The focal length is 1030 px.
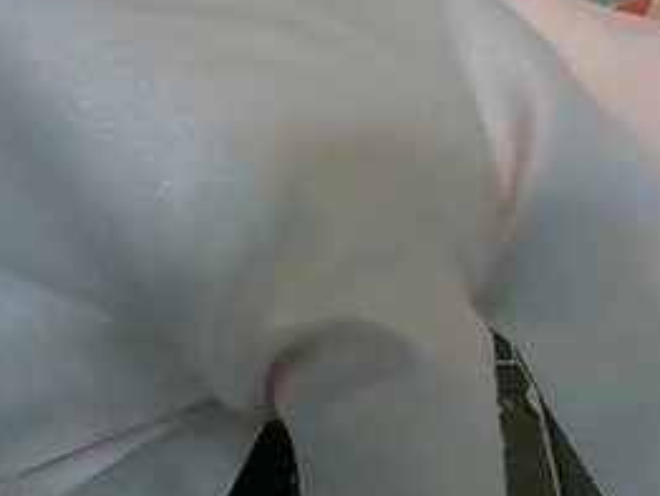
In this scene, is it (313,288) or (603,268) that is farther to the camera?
(603,268)

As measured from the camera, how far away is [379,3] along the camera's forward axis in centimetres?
12.6

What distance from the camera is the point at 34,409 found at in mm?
125

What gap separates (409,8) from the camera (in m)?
0.13

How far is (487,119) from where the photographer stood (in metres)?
0.12

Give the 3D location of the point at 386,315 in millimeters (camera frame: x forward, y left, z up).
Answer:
(76, -4, -5)

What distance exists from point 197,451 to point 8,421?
41 millimetres

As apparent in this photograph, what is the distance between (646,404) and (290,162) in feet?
0.15

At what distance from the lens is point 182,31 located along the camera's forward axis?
0.10 m

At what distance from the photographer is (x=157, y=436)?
0.352ft

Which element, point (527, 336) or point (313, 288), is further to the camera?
point (527, 336)

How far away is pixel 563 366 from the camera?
10.6cm

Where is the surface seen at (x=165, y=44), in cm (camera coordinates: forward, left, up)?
(9.8, 1.6, 1.9)

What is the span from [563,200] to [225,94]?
4.1cm

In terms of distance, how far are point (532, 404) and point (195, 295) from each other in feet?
0.09

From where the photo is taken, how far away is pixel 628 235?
114 mm

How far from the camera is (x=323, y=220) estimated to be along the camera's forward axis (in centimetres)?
8.3

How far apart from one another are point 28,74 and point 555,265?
0.06m

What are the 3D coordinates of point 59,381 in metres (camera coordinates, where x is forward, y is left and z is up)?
(0.120, 0.031, -0.015)

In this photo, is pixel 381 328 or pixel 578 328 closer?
pixel 381 328
